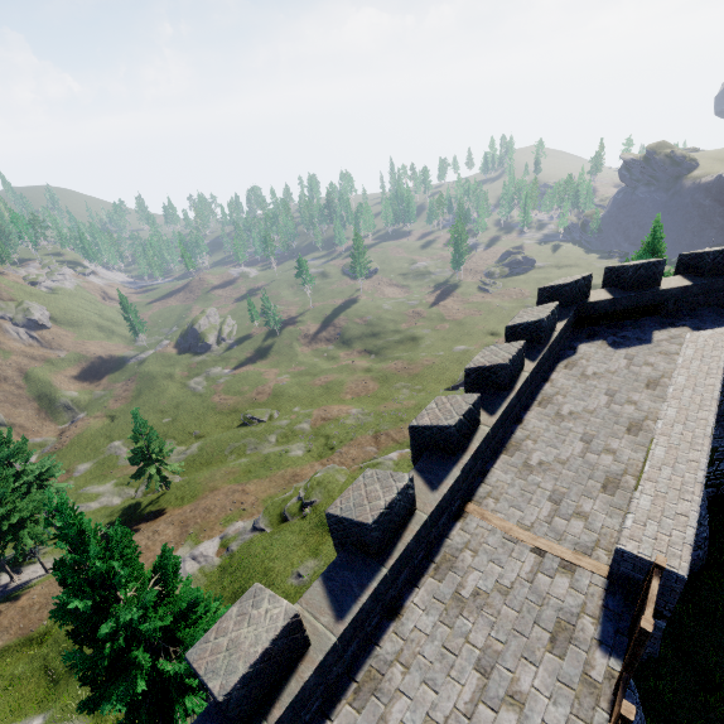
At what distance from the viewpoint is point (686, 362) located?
10890 mm

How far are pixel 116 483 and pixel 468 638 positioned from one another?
52885mm

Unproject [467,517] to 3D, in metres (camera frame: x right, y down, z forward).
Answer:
(2.35, 3.48, 8.96)

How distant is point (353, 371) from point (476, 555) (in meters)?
60.0

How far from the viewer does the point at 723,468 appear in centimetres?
1467

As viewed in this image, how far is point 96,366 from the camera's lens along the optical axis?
261 feet

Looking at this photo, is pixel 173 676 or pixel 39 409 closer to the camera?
pixel 173 676

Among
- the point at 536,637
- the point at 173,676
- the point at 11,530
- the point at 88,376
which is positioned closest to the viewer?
the point at 536,637

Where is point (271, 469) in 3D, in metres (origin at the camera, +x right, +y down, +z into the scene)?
(-9.44, 11.34, 42.26)

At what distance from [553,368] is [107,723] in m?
24.8

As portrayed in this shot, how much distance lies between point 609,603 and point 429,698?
355 cm

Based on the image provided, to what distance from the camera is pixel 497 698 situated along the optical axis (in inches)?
243

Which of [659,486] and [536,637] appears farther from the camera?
[659,486]

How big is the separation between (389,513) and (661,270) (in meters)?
14.2

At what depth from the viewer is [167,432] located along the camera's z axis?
59.6 metres

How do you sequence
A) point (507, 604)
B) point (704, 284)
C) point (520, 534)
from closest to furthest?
point (507, 604), point (520, 534), point (704, 284)

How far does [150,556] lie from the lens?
109 feet

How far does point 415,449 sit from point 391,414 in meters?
39.8

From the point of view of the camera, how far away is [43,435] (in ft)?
216

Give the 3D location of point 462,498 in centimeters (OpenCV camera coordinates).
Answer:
(231, 317, 928)

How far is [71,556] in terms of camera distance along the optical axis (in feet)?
37.4

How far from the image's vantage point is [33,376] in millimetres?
72109

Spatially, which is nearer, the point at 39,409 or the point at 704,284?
the point at 704,284
